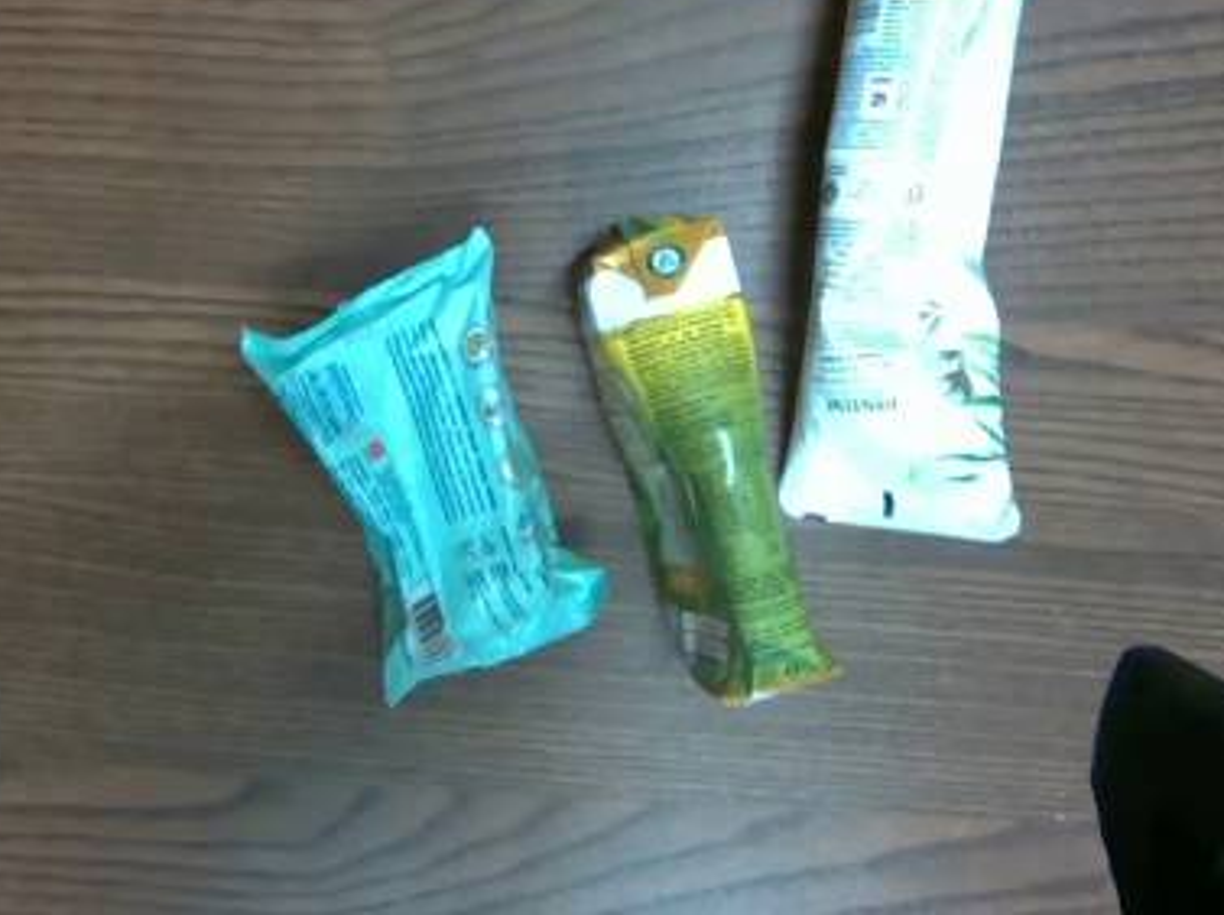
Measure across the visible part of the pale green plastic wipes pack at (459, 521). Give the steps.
True size ≈ 12.0 cm
Opposite edges: (366, 294), (515, 657)
Size in pixels = √((515 − 366)² + (657 − 294)²) = 392 px
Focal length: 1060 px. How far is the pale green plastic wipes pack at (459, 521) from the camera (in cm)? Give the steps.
Distance = focal length × true size / size in pixels = 1060 × 12.0 / 392 = 32.4 cm
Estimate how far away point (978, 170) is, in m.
0.311
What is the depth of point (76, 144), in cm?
35.0
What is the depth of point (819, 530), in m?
0.345
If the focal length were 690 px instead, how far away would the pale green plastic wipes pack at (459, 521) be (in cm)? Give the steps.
Distance = focal length × true size / size in pixels = 690 × 12.0 / 392 = 21.1 cm
